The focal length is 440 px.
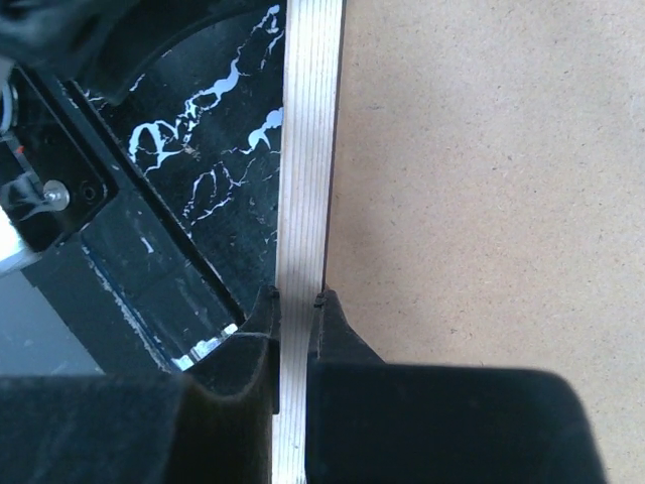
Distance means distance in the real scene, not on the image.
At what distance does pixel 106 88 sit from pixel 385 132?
0.118 metres

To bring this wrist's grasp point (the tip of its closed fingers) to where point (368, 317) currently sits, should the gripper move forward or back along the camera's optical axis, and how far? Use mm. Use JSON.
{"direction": "forward", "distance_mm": 81}

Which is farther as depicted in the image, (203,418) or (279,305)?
(279,305)

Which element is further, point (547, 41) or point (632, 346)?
point (632, 346)

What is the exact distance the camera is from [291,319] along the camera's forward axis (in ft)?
0.365

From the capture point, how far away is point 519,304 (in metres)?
0.213

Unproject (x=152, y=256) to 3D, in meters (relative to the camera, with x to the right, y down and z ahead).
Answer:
(-0.111, 0.010, 0.287)

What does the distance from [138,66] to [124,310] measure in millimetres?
200

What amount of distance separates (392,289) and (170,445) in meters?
0.199

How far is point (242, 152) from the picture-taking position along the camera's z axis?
0.813ft

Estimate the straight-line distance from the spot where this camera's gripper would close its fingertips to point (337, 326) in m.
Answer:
0.045

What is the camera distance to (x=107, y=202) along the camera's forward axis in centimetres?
28.4

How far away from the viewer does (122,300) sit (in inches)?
11.76

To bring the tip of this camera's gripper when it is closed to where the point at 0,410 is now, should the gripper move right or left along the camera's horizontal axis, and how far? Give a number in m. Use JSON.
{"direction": "left", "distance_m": 0.016}

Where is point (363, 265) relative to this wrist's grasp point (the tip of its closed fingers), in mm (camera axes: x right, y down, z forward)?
(28, -7, 76)

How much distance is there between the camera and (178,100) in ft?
0.820

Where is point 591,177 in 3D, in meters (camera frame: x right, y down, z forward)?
(0.120, -0.029, 0.193)

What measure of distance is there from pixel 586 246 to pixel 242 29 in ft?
0.663

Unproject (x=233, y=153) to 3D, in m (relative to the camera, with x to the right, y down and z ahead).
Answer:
(-0.051, -0.050, 0.249)

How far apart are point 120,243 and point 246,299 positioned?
0.316 feet

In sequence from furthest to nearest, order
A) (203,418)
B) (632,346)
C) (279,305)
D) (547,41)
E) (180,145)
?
(180,145)
(632,346)
(547,41)
(279,305)
(203,418)

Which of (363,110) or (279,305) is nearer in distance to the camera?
(279,305)

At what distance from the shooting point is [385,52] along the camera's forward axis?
19.9 cm

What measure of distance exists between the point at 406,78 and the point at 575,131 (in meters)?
0.078

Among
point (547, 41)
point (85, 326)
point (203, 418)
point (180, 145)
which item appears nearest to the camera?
point (203, 418)

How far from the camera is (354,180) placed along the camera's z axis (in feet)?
0.706

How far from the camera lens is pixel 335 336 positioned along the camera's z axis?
0.319ft
